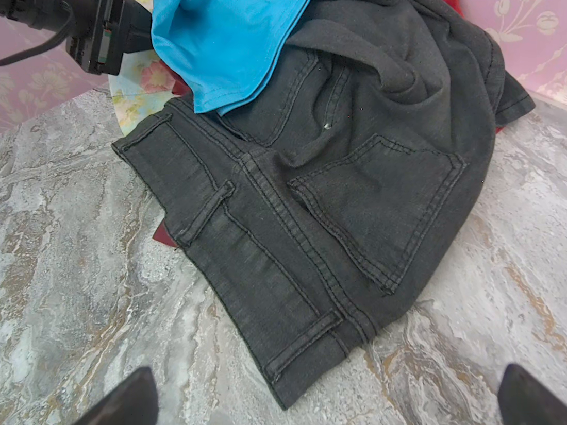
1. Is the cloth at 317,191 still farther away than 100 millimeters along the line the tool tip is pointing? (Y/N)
Y
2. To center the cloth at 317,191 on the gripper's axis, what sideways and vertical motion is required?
3 millimeters to the left, 43 millimeters down
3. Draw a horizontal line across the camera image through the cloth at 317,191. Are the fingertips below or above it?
below
